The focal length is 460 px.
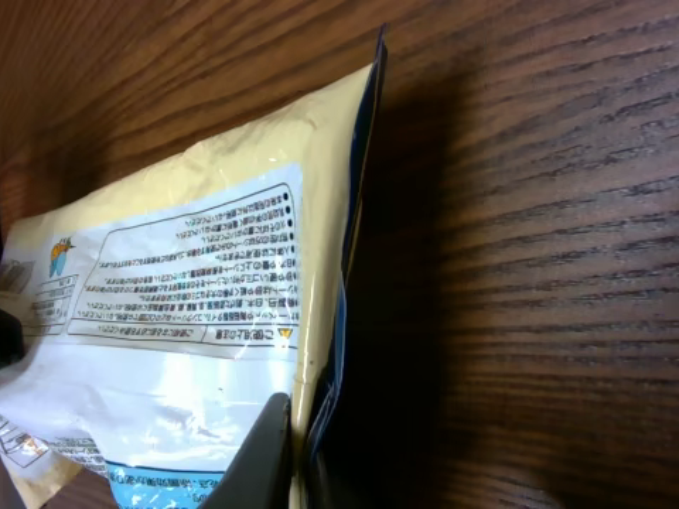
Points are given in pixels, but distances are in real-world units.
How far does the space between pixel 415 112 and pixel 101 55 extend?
0.540 ft

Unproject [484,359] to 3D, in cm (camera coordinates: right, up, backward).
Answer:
(2.9, -2.1, -9.5)

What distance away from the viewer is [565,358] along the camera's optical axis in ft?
0.282

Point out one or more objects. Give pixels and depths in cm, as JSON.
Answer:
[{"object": "packet", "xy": [177, 284], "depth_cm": 11.8}]

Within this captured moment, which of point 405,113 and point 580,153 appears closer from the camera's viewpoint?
point 580,153

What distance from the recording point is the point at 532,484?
0.091 metres

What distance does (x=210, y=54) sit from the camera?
14.5 centimetres

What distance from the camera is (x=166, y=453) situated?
0.353ft

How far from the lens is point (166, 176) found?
5.15 inches

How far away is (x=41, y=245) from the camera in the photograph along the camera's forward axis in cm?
18.1

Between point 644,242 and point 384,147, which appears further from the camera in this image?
point 384,147

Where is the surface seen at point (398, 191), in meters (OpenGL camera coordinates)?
(0.013, 0.014, -0.105)

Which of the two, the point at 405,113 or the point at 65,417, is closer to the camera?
the point at 405,113

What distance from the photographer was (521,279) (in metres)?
0.090

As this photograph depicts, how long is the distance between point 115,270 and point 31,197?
7.21 inches

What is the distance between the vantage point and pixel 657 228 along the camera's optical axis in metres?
0.076

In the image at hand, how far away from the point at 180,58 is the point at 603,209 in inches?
5.46

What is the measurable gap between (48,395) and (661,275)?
161mm
